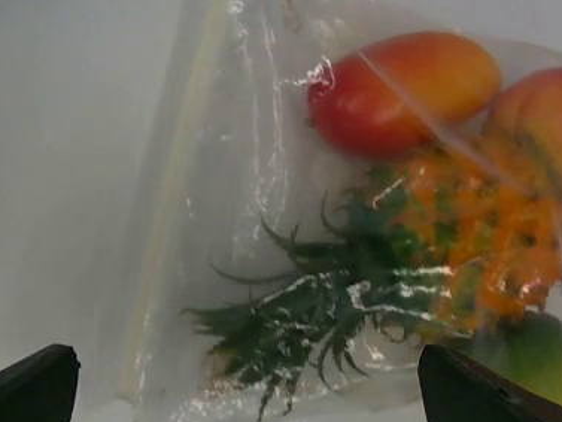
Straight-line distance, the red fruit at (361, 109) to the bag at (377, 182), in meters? approx 0.038 m
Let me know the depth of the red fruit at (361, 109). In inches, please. The depth is 11.6 in.
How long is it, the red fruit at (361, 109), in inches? Around 4.0 in, longest side.
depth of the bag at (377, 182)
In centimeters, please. Estimated at 30.2 cm.
